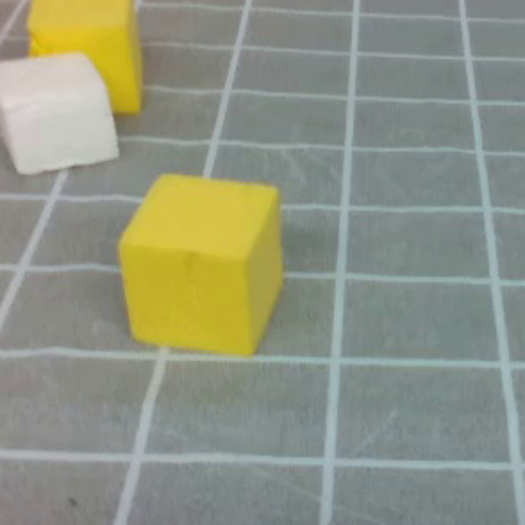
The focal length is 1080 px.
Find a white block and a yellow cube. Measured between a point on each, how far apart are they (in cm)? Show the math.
White block: at (50, 99), depth ≈ 36.0 cm
Yellow cube: at (202, 254), depth ≈ 28.5 cm
Offset across the image ≈ 8.6 cm
Depth offset = 36.0 − 28.5 = 7.5 cm
Straight-line distance = √(offset across the image² + depth offset²) = √(8.6² + 7.5²) = 11.4 cm
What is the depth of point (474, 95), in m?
0.432
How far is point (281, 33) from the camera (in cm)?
46.6
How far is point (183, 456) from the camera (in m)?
0.276
